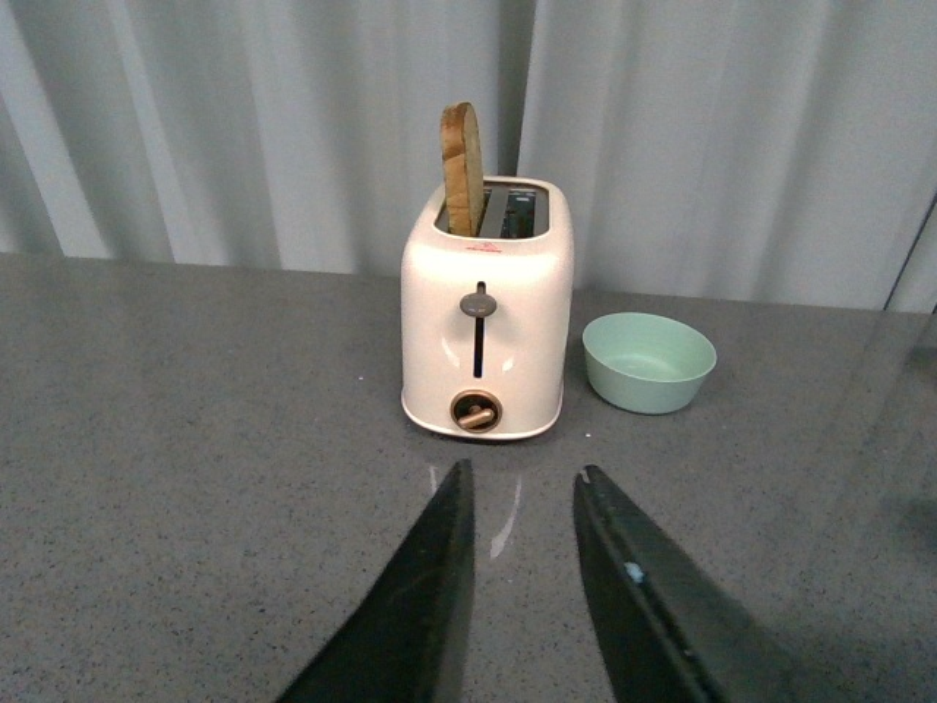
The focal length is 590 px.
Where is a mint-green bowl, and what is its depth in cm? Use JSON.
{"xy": [649, 362], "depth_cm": 58.8}
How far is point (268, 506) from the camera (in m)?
0.415
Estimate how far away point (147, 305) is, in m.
0.685
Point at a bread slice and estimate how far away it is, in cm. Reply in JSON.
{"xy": [460, 139], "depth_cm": 42.2}
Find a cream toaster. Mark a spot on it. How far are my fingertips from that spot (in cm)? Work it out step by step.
Where the fingertips would meet: pixel (518, 483), depth ≈ 10.2 cm
Cream toaster: pixel (486, 296), depth ≈ 38.1 cm
Forward = object depth - fingertip depth = 38.1 - 10.2 = 27.9 cm
Right of the fingertips ≈ 0.4 cm
Down from the fingertips ≈ -6.2 cm
Total distance = √(forward² + right² + down²) = √(27.9² + 0.4² + (-6.2)²) = 28.6 cm
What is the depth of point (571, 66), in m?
0.596
